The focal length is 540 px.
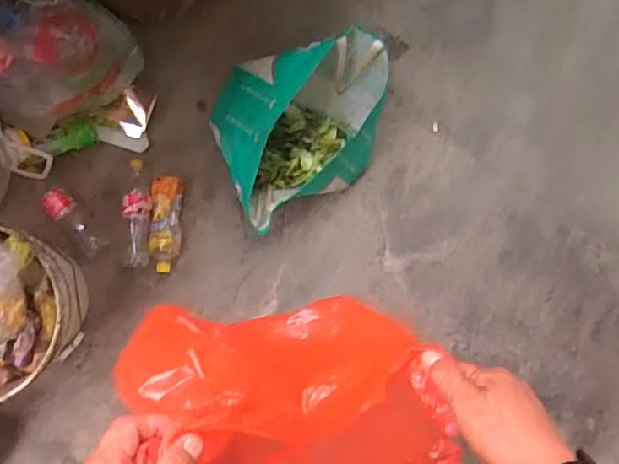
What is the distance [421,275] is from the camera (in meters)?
1.358

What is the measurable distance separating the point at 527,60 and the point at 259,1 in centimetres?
72.4

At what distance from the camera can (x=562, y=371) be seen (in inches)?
55.37

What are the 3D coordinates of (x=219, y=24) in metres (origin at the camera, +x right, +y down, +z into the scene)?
(-0.208, -0.480, 1.232)

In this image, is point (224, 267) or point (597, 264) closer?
point (224, 267)

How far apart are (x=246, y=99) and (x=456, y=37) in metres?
0.629

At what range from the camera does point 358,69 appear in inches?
44.29

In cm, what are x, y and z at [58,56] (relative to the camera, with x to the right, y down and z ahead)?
(-48.3, -34.0, 100.3)

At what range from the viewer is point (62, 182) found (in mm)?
1174

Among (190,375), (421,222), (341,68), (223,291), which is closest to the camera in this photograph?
(190,375)

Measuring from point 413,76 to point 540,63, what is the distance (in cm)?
36.0

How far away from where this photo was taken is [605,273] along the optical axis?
1.473m

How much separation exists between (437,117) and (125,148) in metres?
0.774

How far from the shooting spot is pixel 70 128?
113.2cm

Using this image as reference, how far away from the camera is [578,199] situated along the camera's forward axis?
1478 millimetres

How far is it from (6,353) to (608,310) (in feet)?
4.631

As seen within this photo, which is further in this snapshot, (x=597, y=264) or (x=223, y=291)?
(x=597, y=264)

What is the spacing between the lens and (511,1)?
4.867ft

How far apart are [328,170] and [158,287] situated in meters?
0.461

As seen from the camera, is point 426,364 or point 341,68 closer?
point 426,364

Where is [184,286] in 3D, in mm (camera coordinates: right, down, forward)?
(-285, 124, 1207)

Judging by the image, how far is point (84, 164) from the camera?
1183 millimetres

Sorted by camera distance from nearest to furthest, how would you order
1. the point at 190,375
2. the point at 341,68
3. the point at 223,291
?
1. the point at 190,375
2. the point at 341,68
3. the point at 223,291
